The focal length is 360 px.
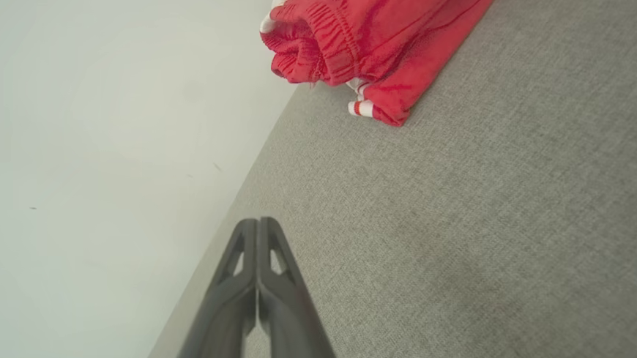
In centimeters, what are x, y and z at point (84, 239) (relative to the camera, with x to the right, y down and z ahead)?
(-40.3, 10.2, 56.6)

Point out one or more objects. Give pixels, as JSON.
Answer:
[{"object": "red garment", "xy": [388, 9]}]

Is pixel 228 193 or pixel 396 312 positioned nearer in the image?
pixel 396 312

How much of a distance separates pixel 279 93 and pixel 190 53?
144 millimetres

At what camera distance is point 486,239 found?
0.544ft

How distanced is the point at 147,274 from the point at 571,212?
0.650m

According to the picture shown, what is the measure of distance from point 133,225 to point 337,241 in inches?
18.60

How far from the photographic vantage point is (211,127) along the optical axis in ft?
1.857

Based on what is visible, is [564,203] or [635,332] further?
[564,203]

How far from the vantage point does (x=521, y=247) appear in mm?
153

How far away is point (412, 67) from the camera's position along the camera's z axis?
238 mm

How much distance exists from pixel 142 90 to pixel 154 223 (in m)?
0.222

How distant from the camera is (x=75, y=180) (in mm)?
530

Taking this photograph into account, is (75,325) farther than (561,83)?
Yes

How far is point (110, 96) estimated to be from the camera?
508 mm

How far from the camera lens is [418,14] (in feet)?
0.751

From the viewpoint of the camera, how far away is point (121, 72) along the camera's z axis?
1.649ft

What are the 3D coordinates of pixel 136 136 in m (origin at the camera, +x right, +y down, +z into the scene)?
(-0.283, -0.068, 0.538)
